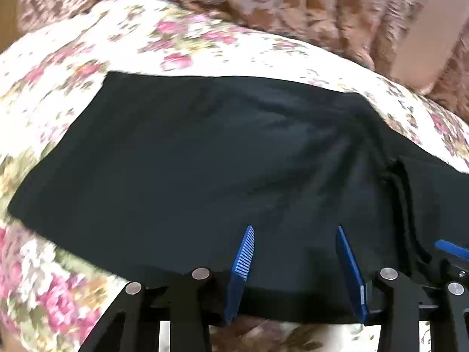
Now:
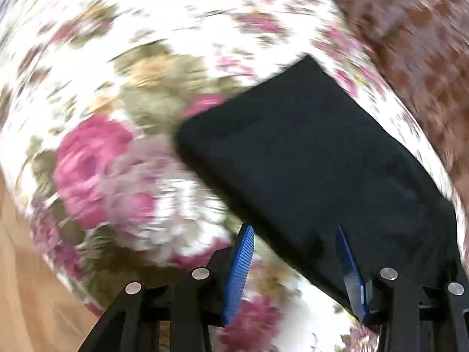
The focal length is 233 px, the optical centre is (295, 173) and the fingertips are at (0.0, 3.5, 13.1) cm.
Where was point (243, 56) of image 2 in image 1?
[65, 115]
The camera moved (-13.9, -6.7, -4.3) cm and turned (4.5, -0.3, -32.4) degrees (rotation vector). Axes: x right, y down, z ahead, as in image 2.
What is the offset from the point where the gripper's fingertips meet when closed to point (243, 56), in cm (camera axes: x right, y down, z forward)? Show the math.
Same point in image 1: (65, 115)
Lens distortion: too large to triangulate
Depth by eye ≈ 21.3 cm
Right of the camera ≈ -5.3 cm
Down from the camera ≈ -11.9 cm
Offset = (right, down, depth) - fingertips = (-5.3, -11.9, 21.3) - (0.0, 3.5, 13.1) = (-5.3, -15.4, 8.2) cm
Would closing now pinch that exact spot? no
